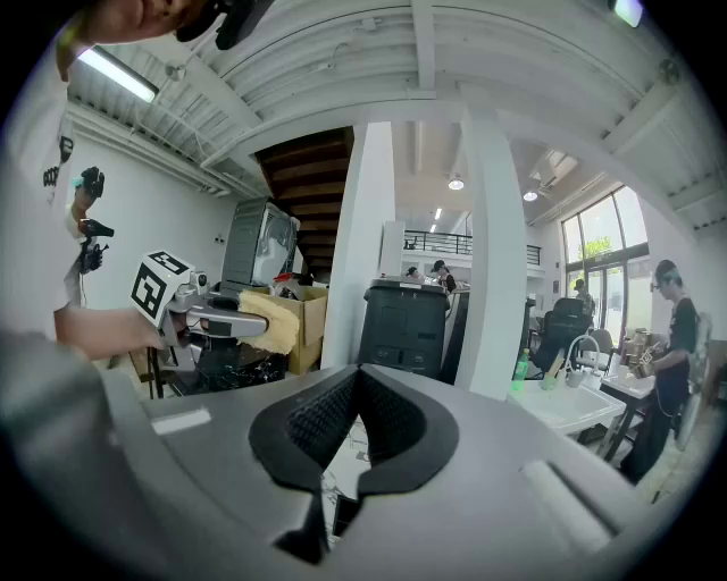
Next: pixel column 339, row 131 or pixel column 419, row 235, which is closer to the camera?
Pixel column 339, row 131.
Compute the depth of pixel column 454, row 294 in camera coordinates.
1.40 meters.
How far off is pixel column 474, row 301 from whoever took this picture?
0.82 meters.
